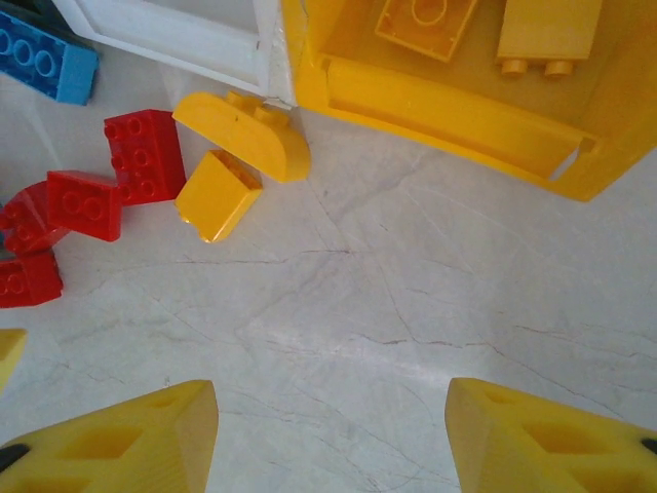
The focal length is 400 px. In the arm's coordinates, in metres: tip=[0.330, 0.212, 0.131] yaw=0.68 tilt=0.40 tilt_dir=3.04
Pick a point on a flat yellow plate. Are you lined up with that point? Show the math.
Flat yellow plate: at (425, 22)
Where the gripper would land: (396, 276)
Error right in the image ≈ 0.014 m
Error up in the image ≈ 0.107 m
Image right, in the arm's axes = (cos(yaw), sin(yaw)) = (cos(0.68), sin(0.68)) = (0.778, 0.629)
Image up, in the arm's axes = (-sin(yaw), cos(yaw)) = (-0.629, 0.778)
Move = error right · image right + error up · image up = 0.014 · (0.778, 0.629) + 0.107 · (-0.629, 0.778) = (-0.056, 0.092) m
Target = tip + move = (0.330, 0.212) + (-0.056, 0.092) = (0.274, 0.304) m
Distance to move = √((-0.056)² + 0.092²) = 0.108 m
Lined up (within 0.02 m)? 0.108 ≥ 0.02, so no
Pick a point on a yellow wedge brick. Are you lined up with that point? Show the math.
Yellow wedge brick: at (218, 193)
Where the gripper would land: (396, 276)
Error right in the image ≈ -0.089 m
Error up in the image ≈ 0.042 m
Image right, in the arm's axes = (cos(yaw), sin(yaw)) = (cos(0.68), sin(0.68)) = (0.778, 0.629)
Image up, in the arm's axes = (-sin(yaw), cos(yaw)) = (-0.629, 0.778)
Move = error right · image right + error up · image up = -0.089 · (0.778, 0.629) + 0.042 · (-0.629, 0.778) = (-0.096, -0.023) m
Target = tip + move = (0.330, 0.212) + (-0.096, -0.023) = (0.234, 0.189) m
Distance to move = √((-0.096)² + (-0.023)²) = 0.099 m
Lined up (within 0.02 m)? 0.099 ≥ 0.02, so no
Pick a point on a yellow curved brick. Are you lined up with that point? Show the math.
Yellow curved brick: at (246, 128)
Where the gripper would land: (396, 276)
Error right in the image ≈ -0.063 m
Error up in the image ≈ 0.072 m
Image right, in the arm's axes = (cos(yaw), sin(yaw)) = (cos(0.68), sin(0.68)) = (0.778, 0.629)
Image up, in the arm's axes = (-sin(yaw), cos(yaw)) = (-0.629, 0.778)
Move = error right · image right + error up · image up = -0.063 · (0.778, 0.629) + 0.072 · (-0.629, 0.778) = (-0.094, 0.016) m
Target = tip + move = (0.330, 0.212) + (-0.094, 0.016) = (0.236, 0.228) m
Distance to move = √((-0.094)² + 0.016²) = 0.095 m
Lined up (within 0.02 m)? 0.095 ≥ 0.02, so no
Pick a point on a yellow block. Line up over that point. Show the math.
Yellow block: at (549, 31)
Where the gripper would land: (396, 276)
Error right in the image ≈ 0.058 m
Error up in the image ≈ 0.101 m
Image right, in the arm's axes = (cos(yaw), sin(yaw)) = (cos(0.68), sin(0.68)) = (0.778, 0.629)
Image up, in the arm's axes = (-sin(yaw), cos(yaw)) = (-0.629, 0.778)
Move = error right · image right + error up · image up = 0.058 · (0.778, 0.629) + 0.101 · (-0.629, 0.778) = (-0.018, 0.115) m
Target = tip + move = (0.330, 0.212) + (-0.018, 0.115) = (0.312, 0.327) m
Distance to move = √((-0.018)² + 0.115²) = 0.116 m
Lined up before the move (within 0.02 m)? 0.116 ≥ 0.02, so no
